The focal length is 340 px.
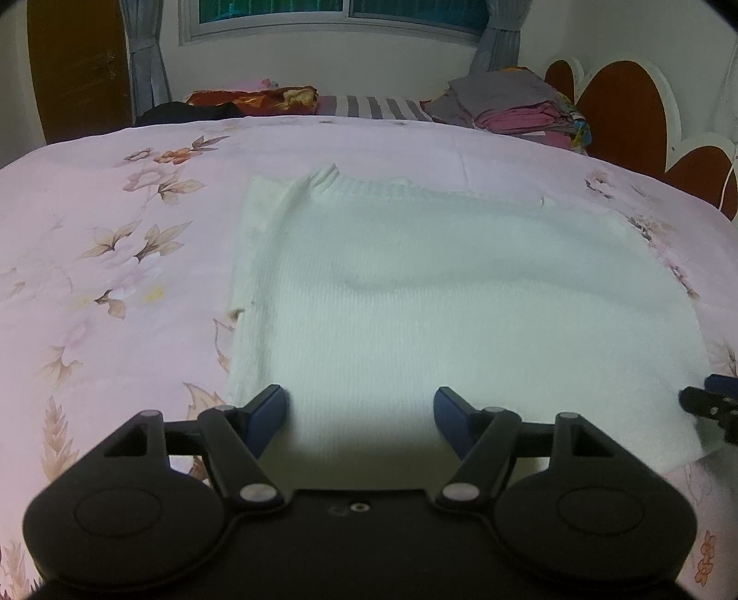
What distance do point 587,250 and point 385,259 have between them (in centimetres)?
19.6

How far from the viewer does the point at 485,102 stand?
115.4cm

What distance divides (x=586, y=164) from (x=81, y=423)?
66.6 centimetres

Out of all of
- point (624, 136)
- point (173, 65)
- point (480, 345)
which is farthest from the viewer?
point (173, 65)

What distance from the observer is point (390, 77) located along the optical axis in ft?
4.883

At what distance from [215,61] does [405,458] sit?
1962mm

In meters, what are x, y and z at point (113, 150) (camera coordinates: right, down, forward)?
(-0.339, -0.221, 0.336)

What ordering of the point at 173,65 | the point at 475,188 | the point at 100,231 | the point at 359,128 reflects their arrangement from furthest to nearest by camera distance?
the point at 173,65 > the point at 359,128 > the point at 475,188 > the point at 100,231

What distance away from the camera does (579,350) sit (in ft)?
0.599

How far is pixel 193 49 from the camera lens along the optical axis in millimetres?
1223

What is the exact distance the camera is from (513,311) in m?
0.198

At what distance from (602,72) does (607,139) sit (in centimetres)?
34.6

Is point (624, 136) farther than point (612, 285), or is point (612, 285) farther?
point (624, 136)

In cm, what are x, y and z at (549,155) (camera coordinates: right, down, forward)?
(28.7, -23.9, 42.5)

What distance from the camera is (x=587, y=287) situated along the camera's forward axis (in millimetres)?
224

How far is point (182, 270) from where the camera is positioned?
20.3 cm

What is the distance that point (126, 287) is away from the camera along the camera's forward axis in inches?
7.50

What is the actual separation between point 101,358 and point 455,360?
7.84 inches

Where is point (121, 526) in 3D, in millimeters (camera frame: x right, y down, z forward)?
(-43, 38, 40)

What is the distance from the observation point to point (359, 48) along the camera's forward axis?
1.367m

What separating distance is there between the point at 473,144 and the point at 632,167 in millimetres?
1097

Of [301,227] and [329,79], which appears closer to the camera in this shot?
[301,227]

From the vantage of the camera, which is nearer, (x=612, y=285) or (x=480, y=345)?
(x=480, y=345)
